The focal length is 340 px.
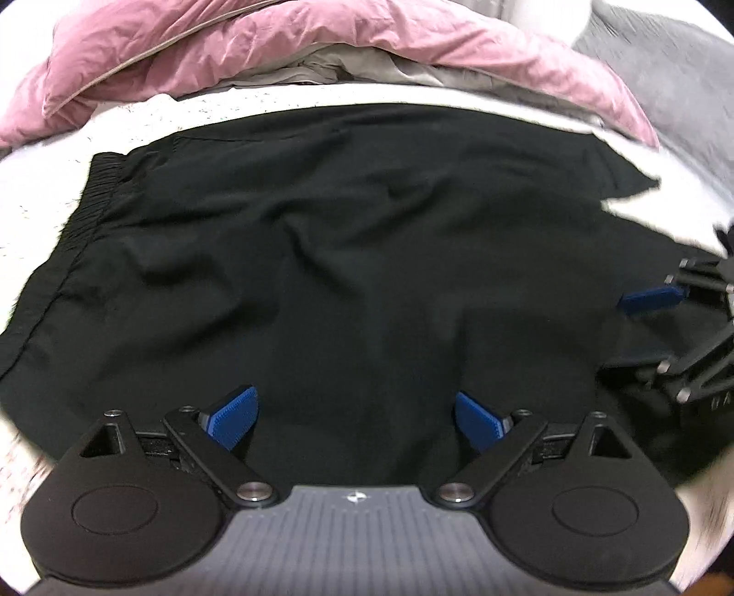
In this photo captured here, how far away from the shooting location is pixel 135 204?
0.205m

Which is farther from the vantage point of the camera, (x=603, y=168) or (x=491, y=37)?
(x=491, y=37)

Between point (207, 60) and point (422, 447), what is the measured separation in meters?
0.658

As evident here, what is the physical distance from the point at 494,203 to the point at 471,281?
7.2 centimetres

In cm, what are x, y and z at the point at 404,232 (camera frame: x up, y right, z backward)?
(4.5, 2.6, -18.9)

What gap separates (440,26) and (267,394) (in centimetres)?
70.7

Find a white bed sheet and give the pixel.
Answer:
(41, 193)

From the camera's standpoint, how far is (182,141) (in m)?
0.270

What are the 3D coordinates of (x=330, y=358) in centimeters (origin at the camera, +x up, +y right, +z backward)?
(-2.0, -1.2, -14.2)

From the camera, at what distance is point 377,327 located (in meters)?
0.152

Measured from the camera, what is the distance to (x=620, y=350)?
152 millimetres

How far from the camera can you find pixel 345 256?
173mm

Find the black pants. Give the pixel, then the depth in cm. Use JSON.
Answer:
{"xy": [348, 256], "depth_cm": 17.4}

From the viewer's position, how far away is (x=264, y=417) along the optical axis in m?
0.127

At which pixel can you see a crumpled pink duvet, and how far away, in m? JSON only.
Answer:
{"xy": [285, 50], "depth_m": 0.447}

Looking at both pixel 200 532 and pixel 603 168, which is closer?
pixel 200 532

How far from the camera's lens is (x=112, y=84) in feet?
1.276

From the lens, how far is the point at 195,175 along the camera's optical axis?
0.754 ft

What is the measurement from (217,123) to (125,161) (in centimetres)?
10.6

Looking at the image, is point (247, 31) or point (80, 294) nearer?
point (80, 294)
